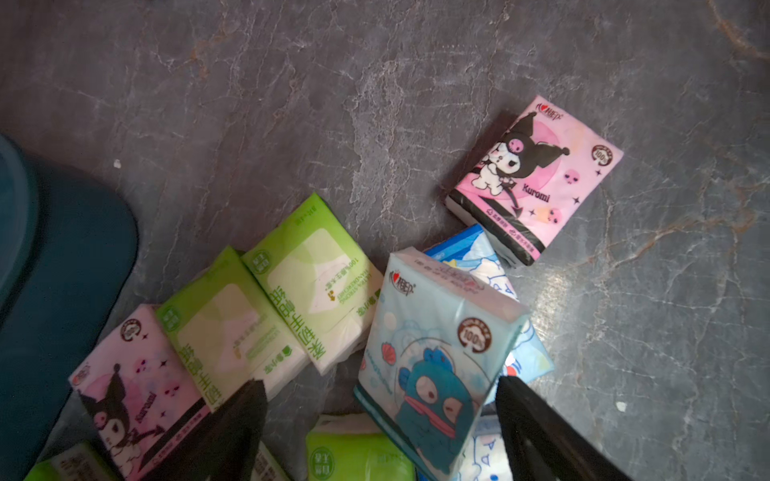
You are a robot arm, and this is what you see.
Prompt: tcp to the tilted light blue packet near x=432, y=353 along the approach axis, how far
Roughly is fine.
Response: 9 mm

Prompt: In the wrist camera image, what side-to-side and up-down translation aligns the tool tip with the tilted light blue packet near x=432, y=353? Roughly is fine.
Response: right by 19 mm, up by 7 mm

